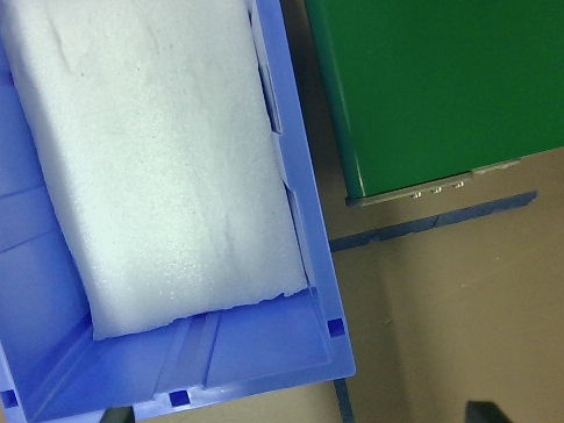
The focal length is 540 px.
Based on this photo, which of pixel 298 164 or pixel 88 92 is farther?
pixel 88 92

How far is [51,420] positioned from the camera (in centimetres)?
30.2

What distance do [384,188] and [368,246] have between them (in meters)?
0.09

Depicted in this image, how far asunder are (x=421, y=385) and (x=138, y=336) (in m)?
0.24

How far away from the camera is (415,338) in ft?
1.48

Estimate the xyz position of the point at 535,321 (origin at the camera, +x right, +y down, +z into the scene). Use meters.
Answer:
(0.208, 0.091, 0.452)

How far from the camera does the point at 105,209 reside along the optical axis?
39.0 cm

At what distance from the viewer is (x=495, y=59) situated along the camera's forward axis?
0.35m

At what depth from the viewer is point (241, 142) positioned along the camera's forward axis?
1.278 feet

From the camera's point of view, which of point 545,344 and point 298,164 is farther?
point 545,344

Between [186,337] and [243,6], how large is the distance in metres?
0.23

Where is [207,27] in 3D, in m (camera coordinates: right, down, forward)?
(-0.052, -0.129, 0.377)

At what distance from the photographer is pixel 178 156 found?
38.8 cm

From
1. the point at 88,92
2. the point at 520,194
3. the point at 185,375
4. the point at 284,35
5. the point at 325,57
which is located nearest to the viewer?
the point at 284,35

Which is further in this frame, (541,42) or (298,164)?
(541,42)

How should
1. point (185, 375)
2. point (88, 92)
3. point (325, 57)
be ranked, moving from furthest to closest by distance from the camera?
1. point (88, 92)
2. point (325, 57)
3. point (185, 375)

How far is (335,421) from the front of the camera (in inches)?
18.02

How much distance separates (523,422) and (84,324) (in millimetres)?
374

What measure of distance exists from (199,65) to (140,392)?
0.729 ft

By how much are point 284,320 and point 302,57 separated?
7.68 inches

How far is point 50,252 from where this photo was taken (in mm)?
374

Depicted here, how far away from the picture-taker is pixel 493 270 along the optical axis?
1.456 ft

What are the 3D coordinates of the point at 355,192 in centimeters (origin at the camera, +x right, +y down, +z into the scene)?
(4.8, -1.3, 35.9)
